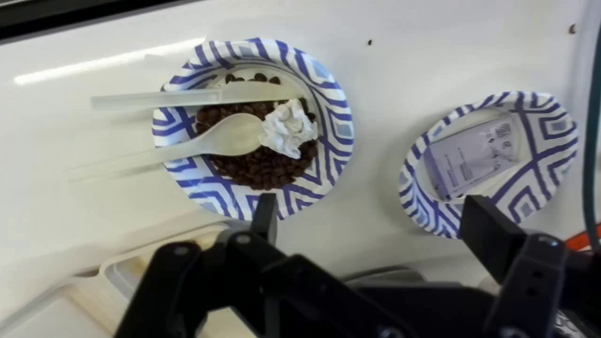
<question>Which one is more distant from the lens: the white plastic spoon at (235, 136) or point (295, 302)?</question>
<answer>The white plastic spoon at (235, 136).</answer>
<question>Point to the small crumpled white napkin.</question>
<answer>(288, 127)</answer>
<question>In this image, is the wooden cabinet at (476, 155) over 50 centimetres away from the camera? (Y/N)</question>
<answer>No wooden cabinet in this image.</answer>
<question>Estimate how far from the lens point (473, 298) is. A rough figure will do. Don't use digits.</question>
<answer>Nine centimetres.</answer>
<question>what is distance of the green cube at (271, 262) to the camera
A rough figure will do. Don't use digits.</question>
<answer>Green cube not visible.</answer>
<question>Find a blue-and-white patterned paper bowl and give the pixel.</question>
<answer>(336, 117)</answer>
<question>Point (379, 272) and point (538, 311): which of them is farther from the lens?</question>
<answer>Point (379, 272).</answer>
